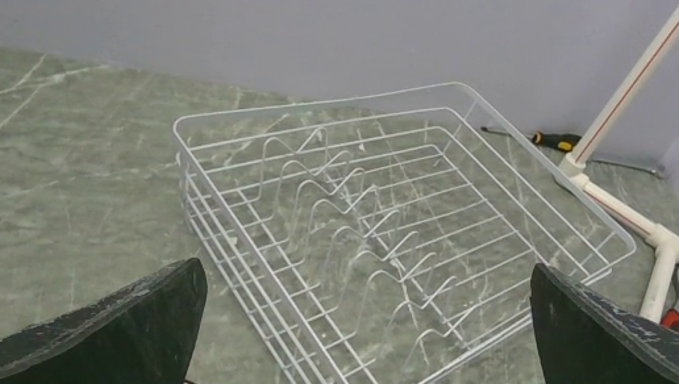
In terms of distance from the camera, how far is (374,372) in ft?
1.71

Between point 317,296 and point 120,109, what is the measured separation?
1.058 ft

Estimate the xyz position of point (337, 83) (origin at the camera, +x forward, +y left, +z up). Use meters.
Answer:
(0.804, 0.001, 0.152)

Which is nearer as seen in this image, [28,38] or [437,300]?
[437,300]

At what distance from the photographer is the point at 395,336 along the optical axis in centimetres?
55.8

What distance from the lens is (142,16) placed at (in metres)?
0.70

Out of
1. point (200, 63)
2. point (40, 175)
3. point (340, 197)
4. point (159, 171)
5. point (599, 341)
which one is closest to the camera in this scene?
point (599, 341)

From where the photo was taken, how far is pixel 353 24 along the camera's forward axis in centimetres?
74.5

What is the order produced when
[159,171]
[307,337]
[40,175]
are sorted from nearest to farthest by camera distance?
[307,337] → [40,175] → [159,171]

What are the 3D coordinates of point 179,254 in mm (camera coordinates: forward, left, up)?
(553, 150, -60)

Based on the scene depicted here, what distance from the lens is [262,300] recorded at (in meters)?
0.54

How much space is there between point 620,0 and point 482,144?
0.28 m

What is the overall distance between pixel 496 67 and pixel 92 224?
22.80 inches

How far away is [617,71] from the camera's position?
865 millimetres

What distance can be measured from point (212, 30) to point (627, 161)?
73.9 cm

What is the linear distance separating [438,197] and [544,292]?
61.3 cm

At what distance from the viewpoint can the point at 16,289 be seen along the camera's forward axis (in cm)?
48.0

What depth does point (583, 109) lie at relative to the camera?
2.994 ft

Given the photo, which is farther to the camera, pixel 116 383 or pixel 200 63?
pixel 200 63

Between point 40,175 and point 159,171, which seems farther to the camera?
point 159,171

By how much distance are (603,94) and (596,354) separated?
905mm

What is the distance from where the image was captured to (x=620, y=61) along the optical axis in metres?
0.85

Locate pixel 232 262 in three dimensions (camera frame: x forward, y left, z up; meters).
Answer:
(0.564, 0.103, -0.069)
